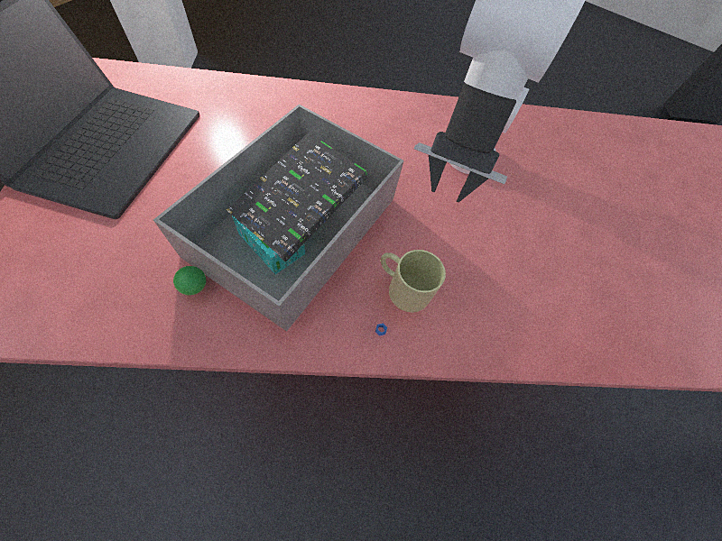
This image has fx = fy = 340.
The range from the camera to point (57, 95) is 0.736 meters.
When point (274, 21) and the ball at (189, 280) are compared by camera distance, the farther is point (274, 21).
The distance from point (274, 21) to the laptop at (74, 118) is 1.923 meters.
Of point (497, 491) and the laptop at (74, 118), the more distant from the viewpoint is point (497, 491).
